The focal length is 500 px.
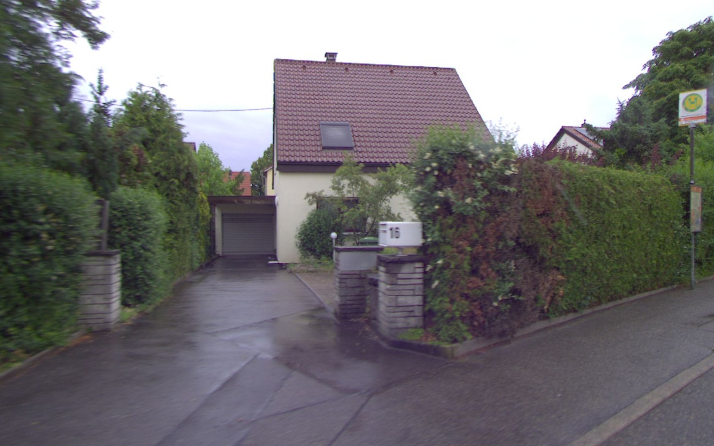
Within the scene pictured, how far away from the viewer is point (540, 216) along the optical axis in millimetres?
5749

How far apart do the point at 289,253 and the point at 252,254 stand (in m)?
6.41

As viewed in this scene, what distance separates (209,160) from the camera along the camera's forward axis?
31735 millimetres

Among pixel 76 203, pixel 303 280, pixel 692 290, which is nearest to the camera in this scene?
pixel 76 203

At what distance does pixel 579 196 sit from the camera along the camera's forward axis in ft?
21.1

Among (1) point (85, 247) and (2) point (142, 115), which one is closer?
(1) point (85, 247)

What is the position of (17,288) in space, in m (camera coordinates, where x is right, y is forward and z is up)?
(-3.74, 5.43, -0.69)

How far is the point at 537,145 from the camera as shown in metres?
10.3

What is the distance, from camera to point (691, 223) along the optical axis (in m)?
9.41

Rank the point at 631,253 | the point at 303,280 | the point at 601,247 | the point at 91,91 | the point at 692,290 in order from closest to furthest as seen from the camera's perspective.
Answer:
1. the point at 601,247
2. the point at 631,253
3. the point at 692,290
4. the point at 91,91
5. the point at 303,280

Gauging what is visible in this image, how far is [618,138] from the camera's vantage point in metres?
14.3

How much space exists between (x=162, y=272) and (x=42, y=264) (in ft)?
14.9

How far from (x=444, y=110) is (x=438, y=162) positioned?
1722 centimetres

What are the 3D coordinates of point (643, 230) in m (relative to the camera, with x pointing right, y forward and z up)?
(4.49, 7.87, -0.10)

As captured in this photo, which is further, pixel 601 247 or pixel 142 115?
pixel 142 115

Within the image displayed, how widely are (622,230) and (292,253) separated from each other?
1269cm

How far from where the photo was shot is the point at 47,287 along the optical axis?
5.59 meters

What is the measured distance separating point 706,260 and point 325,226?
10.3 m

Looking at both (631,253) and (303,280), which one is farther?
(303,280)

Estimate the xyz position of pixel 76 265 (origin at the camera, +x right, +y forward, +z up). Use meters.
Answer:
(-3.48, 6.14, -0.50)

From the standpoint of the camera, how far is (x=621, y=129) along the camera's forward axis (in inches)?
550

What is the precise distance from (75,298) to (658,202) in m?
8.92

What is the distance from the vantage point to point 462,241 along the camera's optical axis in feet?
17.1
